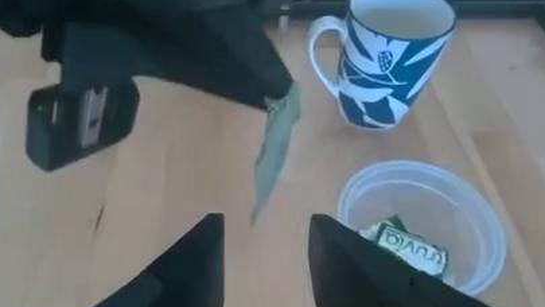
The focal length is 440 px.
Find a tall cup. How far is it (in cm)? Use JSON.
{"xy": [394, 31], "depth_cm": 33.0}
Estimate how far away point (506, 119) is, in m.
0.420
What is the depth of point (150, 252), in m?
0.335
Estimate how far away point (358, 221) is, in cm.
32.7
